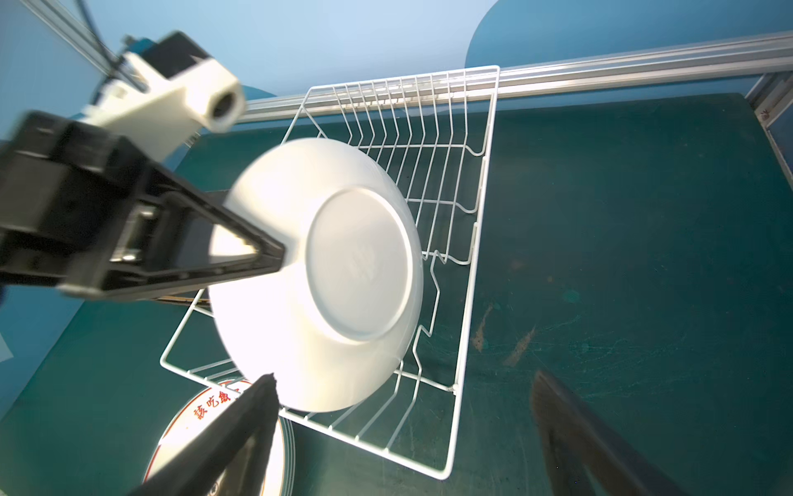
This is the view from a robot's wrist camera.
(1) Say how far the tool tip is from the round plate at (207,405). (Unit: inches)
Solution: 16.4 inches
